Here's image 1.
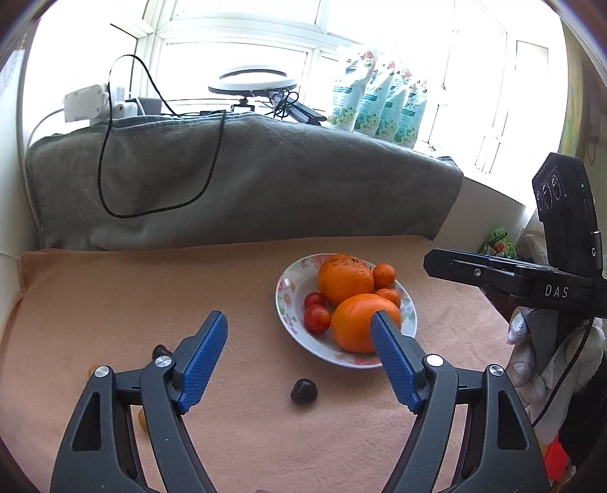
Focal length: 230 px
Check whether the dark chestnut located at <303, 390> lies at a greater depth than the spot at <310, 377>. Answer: no
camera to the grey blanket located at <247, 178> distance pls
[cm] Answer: Around 28.2 cm.
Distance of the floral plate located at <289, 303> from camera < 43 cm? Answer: yes
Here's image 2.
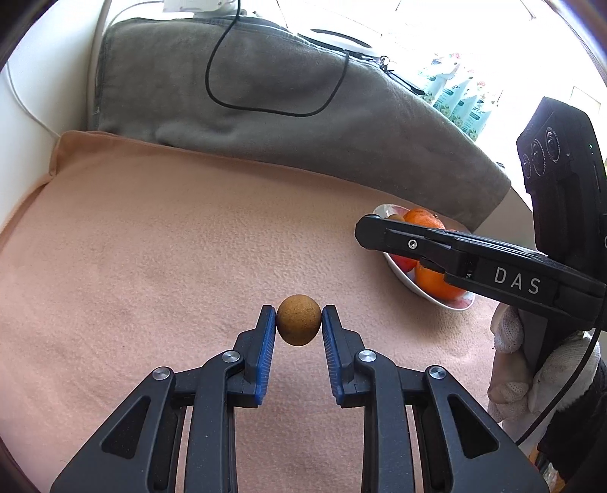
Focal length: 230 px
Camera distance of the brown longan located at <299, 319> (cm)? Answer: Estimated at 11.5 cm.
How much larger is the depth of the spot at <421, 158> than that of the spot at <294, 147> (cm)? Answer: The gap is 4.3 cm.
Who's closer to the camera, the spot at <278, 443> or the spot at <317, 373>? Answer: The spot at <278, 443> is nearer.
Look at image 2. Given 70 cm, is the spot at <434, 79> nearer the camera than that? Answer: yes
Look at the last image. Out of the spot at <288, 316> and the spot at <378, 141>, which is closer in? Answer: the spot at <288, 316>
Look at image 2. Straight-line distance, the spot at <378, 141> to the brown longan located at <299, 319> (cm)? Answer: It comes to 28.1 cm.
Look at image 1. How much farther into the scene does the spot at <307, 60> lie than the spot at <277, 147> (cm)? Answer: Roughly 53.1 cm.
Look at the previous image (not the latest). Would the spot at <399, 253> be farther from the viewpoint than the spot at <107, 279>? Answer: yes
